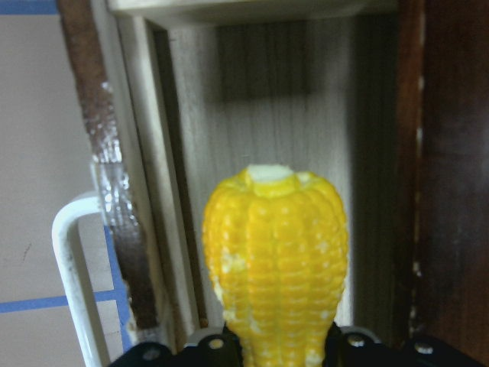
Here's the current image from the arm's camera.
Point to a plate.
I can't spot any plate.
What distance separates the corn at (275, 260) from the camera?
Approx. 102 millimetres.
